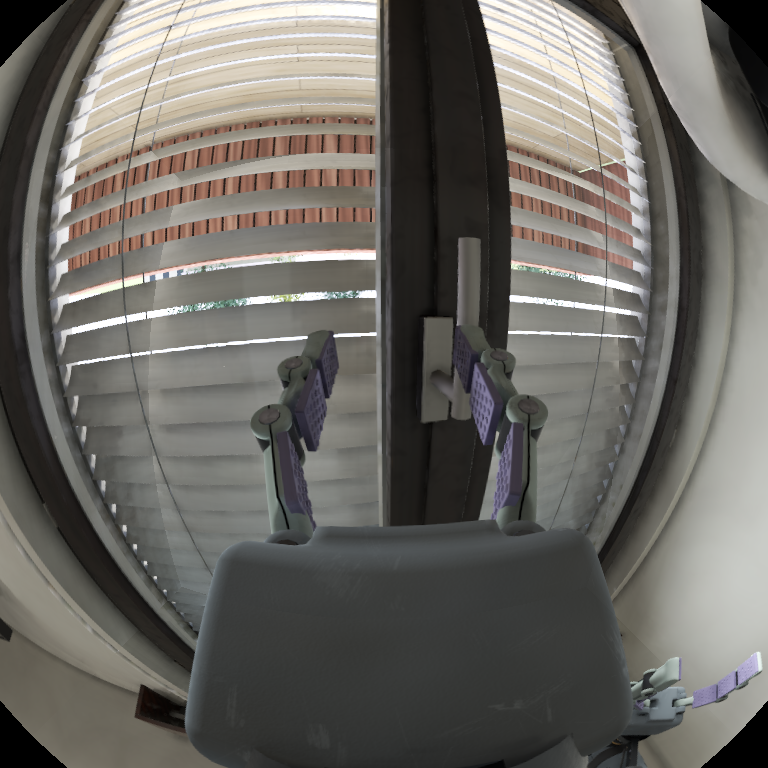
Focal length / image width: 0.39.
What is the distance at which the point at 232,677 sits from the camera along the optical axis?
0.085 ft

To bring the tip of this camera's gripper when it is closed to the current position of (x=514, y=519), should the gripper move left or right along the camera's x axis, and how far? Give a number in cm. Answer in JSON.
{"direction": "right", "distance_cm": 2.9}

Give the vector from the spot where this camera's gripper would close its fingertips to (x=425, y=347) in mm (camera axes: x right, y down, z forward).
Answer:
(30, -22, 118)

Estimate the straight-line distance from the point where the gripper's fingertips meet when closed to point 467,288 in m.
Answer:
0.088

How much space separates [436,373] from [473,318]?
0.247 feet

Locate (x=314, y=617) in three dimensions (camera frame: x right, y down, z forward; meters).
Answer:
(-0.011, 0.037, 0.036)

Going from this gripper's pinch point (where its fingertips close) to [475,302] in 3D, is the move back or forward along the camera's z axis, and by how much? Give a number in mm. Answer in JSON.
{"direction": "forward", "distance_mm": 51}

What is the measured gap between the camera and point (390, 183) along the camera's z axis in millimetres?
227

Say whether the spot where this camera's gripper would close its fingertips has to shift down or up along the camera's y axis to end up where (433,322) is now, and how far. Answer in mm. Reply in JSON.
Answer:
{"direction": "up", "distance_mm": 43}

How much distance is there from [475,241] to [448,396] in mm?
117

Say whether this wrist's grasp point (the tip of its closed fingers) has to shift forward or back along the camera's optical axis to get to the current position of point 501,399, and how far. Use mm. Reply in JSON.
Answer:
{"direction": "back", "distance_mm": 41}

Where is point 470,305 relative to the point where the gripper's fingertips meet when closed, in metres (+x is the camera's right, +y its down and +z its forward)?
(0.052, -0.043, 0.051)

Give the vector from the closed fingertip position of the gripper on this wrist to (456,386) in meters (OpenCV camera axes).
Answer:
(0.047, 0.012, 0.073)

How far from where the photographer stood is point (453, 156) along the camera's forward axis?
0.213 m

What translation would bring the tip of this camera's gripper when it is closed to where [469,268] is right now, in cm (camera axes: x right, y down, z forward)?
(5.1, -6.7, 4.4)

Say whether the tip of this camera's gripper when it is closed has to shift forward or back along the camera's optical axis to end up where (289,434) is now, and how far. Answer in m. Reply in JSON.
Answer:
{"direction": "back", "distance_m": 0.043}

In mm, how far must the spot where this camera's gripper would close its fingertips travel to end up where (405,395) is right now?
151

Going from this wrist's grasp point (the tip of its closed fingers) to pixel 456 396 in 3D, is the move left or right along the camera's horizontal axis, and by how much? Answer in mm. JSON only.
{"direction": "right", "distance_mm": 47}

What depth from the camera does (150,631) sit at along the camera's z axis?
13.66 inches
